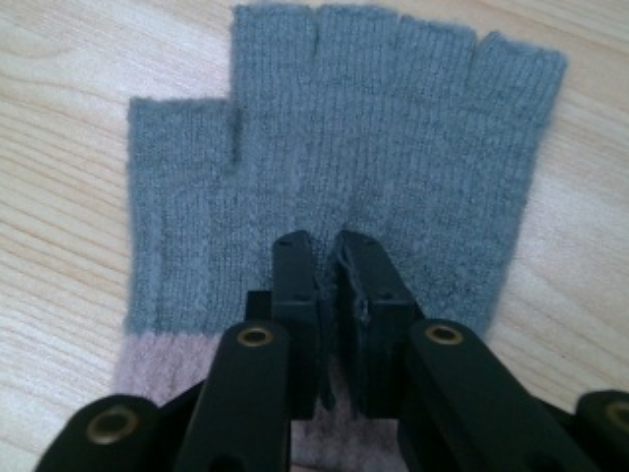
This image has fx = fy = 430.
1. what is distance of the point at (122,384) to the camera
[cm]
11.2 cm
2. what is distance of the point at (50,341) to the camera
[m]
0.113 m
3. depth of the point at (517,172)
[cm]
11.7 cm
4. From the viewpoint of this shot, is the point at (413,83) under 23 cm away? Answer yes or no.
yes
